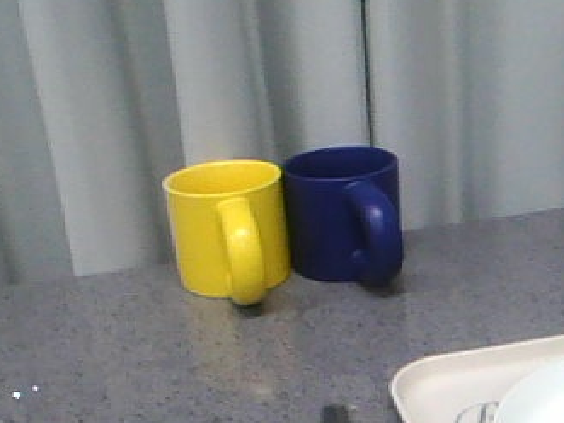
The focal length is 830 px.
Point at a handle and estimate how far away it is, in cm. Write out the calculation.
Pixel: (237, 220)
Endpoints: (234, 198), (251, 304)
Size in the image = sqrt((251 - 234)^2 + (304 - 198)^2) = 107 px
Physical size: about 7.5 cm
Distance = focal length * physical size / size in the image = 830 * 7.5 / 107 = 58.2 cm
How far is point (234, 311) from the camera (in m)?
0.601
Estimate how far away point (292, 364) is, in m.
0.524
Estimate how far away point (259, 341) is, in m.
0.554
